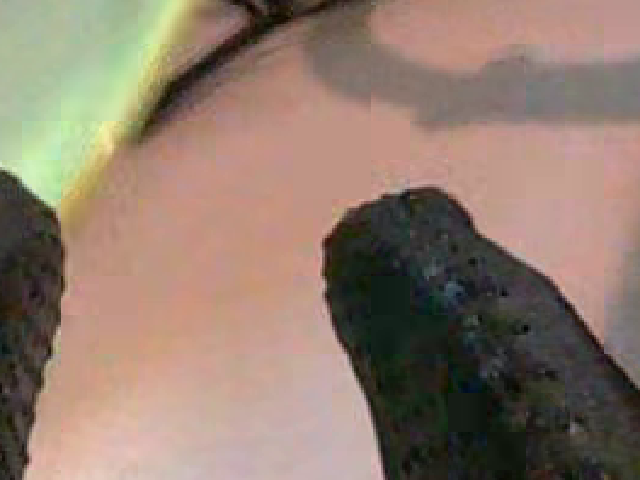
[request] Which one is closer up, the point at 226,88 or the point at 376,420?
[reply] the point at 376,420
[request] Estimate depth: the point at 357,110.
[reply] ~14 inches
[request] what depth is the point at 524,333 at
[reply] ~3 inches
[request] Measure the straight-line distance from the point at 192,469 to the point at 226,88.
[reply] ~9 inches
